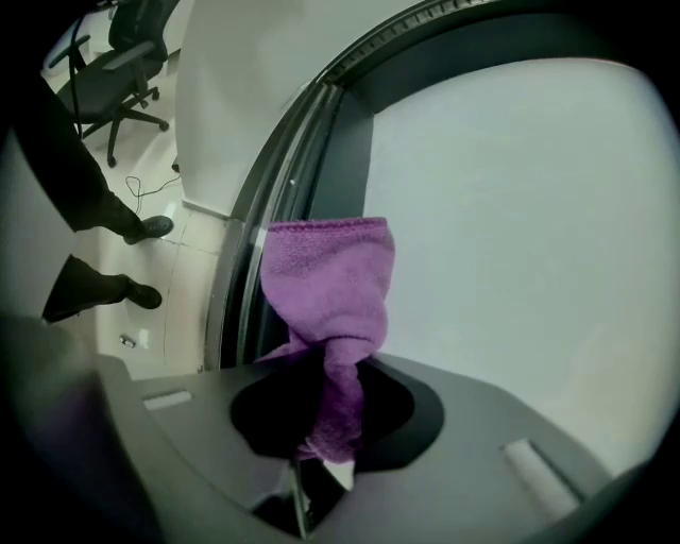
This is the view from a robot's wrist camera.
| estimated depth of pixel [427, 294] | 9.7 cm |
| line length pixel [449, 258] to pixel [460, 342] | 5.2 cm |
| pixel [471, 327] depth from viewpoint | 7.3 cm |
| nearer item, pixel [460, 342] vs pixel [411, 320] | Pixel [460, 342] |
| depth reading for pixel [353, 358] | 8.5 cm |
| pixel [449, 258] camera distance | 9.1 cm |
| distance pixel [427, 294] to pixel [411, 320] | 2.0 cm |
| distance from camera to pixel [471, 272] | 8.0 cm |
